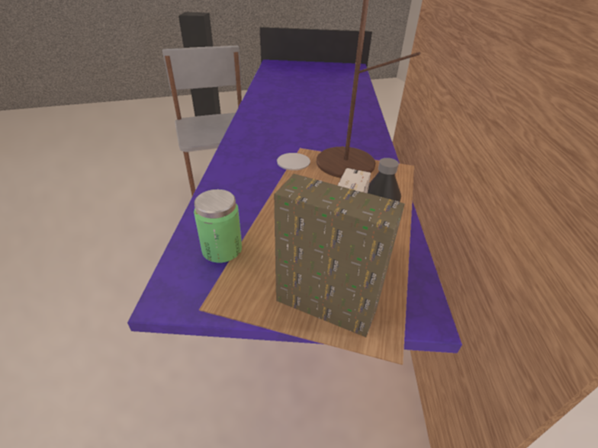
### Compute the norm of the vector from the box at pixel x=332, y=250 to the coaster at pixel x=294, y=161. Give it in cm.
Around 52.4 centimeters.

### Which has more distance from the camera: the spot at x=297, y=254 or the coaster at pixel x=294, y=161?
The coaster at pixel x=294, y=161.

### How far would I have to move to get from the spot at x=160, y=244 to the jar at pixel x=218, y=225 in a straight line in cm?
The distance is about 150.1 centimeters.

